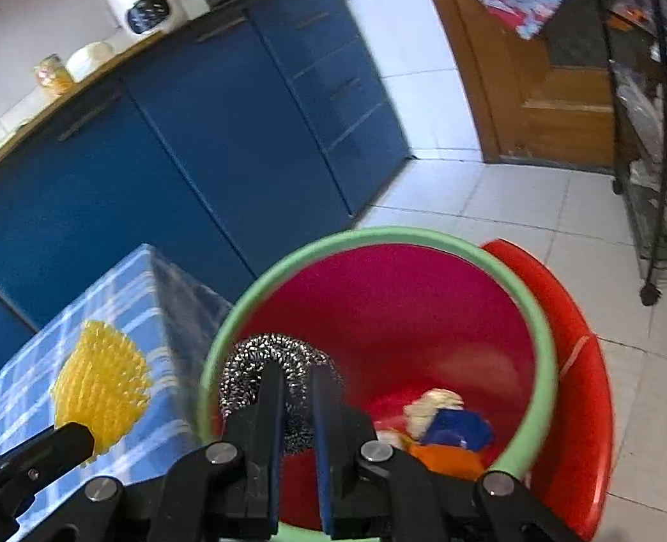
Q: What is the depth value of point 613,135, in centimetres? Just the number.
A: 85.8
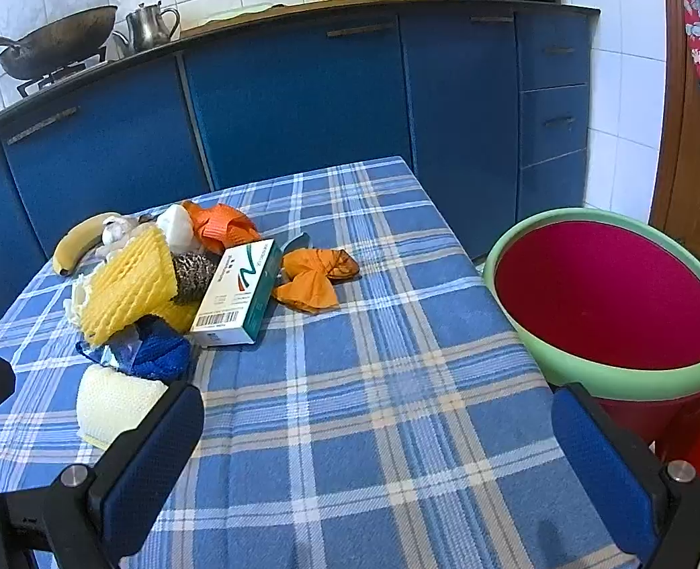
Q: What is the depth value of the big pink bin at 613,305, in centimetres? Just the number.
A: 40.8
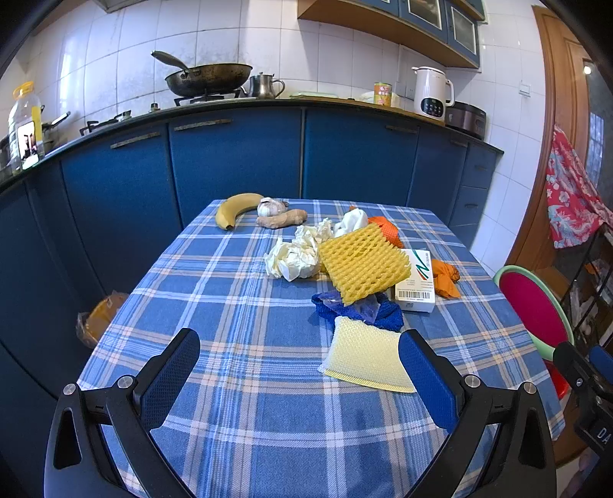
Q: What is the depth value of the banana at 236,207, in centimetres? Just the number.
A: 44.0
